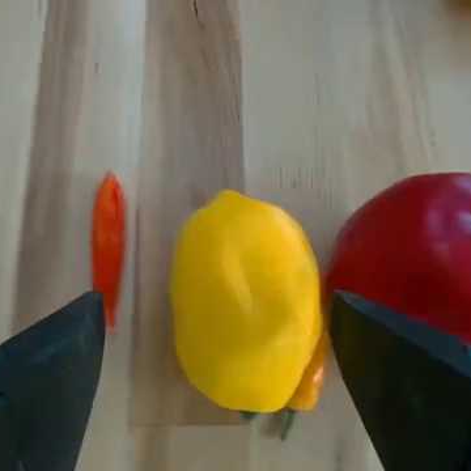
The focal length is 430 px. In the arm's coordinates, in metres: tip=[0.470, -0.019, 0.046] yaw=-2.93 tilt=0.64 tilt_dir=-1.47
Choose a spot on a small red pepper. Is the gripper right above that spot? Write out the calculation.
Small red pepper: pixel (107, 246)
Going straight down, the gripper lands at: (218, 312)
Offset right in the image ≈ -0.034 m
Offset up in the image ≈ 0.027 m
Image right, in the arm's axes = (cos(yaw), sin(yaw)) = (cos(-2.93), sin(-2.93)) = (-0.978, -0.210)
Image up, in the arm's axes = (-sin(yaw), cos(yaw)) = (0.210, -0.978)
Move = offset right × image right + offset up × image up = -0.034 × (-0.978, -0.210) + 0.027 × (0.210, -0.978) = (0.039, -0.019) m
Target = tip + move = (0.470, -0.019) + (0.039, -0.019) = (0.509, -0.038) m
Distance to move = √(0.039² + (-0.019)²) = 0.043 m
Lined up (within 0.02 m)? 0.043 ≥ 0.02, so no
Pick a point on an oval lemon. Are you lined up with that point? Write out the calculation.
Oval lemon: pixel (245, 300)
Going straight down, the gripper lands at: (218, 312)
Offset right in the image ≈ 0.008 m
Offset up in the image ≈ 0.002 m
Image right, in the arm's axes = (cos(yaw), sin(yaw)) = (cos(-2.93), sin(-2.93)) = (-0.978, -0.210)
Image up, in the arm's axes = (-sin(yaw), cos(yaw)) = (0.210, -0.978)
Move = offset right × image right + offset up × image up = 0.008 × (-0.978, -0.210) + 0.002 × (0.210, -0.978) = (-0.007, -0.004) m
Target = tip + move = (0.470, -0.019) + (-0.007, -0.004) = (0.463, -0.023) m
Distance to move = √((-0.007)² + (-0.004)²) = 0.008 m
Lined up (within 0.02 m)? 0.008 < 0.02, so yes
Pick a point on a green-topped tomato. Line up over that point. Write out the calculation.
Green-topped tomato: pixel (449, 267)
Going straight down, the gripper lands at: (218, 312)
Offset right in the image ≈ 0.058 m
Offset up in the image ≈ 0.010 m
Image right, in the arm's axes = (cos(yaw), sin(yaw)) = (cos(-2.93), sin(-2.93)) = (-0.978, -0.210)
Image up, in the arm's axes = (-sin(yaw), cos(yaw)) = (0.210, -0.978)
Move = offset right × image right + offset up × image up = 0.058 × (-0.978, -0.210) + 0.010 × (0.210, -0.978) = (-0.055, -0.022) m
Target = tip + move = (0.470, -0.019) + (-0.055, -0.022) = (0.415, -0.041) m
Distance to move = √((-0.055)² + (-0.022)²) = 0.059 m
Lined up already (within 0.02 m)? 0.059 ≥ 0.02, so no
